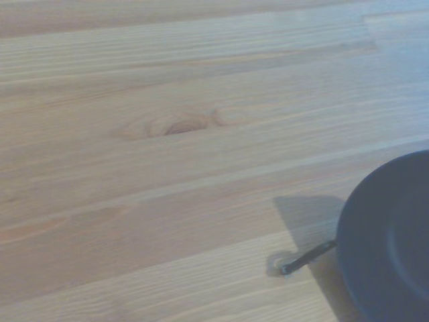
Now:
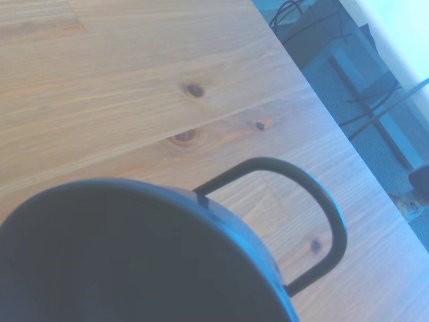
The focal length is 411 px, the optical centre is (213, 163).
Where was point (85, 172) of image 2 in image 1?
[376, 153]
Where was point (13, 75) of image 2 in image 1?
[331, 82]
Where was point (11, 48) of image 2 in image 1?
[329, 64]
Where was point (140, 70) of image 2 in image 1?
[414, 83]
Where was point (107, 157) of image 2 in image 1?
[390, 146]
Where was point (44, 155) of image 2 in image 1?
[350, 138]
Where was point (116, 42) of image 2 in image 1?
[397, 61]
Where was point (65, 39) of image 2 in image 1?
[362, 58]
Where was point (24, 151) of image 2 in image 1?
[339, 134]
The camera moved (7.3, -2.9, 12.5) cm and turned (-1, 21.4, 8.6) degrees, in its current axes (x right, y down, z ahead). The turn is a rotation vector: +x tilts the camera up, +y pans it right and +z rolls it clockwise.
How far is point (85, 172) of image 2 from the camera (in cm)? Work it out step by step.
Match in image 1: (376, 153)
Lens distortion: small
Corrected for the turn = (376, 153) rotated by (1, -21.4, -8.6) degrees = (212, 135)
Parallax in x = 212 − 85 = 127 px
Pixels from centre = 212 − 213 = -1 px
Depth = (focal length × move right − pixels from centre × move ahead) / parallax = (411 × 7.3 − (-1) × 12.5) / 127 = (3000.3 − (-12.5)) / 127 = 3012.8 / 127 = 23.7 cm
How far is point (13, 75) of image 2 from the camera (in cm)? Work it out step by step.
Match in image 1: (331, 82)
Lens distortion: small
Corrected for the turn = (331, 82) rotated by (1, -21.4, -8.6) degrees = (161, 72)
Parallax in x = 161 − 13 = 148 px
Pixels from centre = 161 − 213 = -52 px
Depth = (focal length × move right − pixels from centre × move ahead) / parallax = (411 × 7.3 − (-52) × 12.5) / 148 = (3000.3 − (-650)) / 148 = 3650.3 / 148 = 24.7 cm
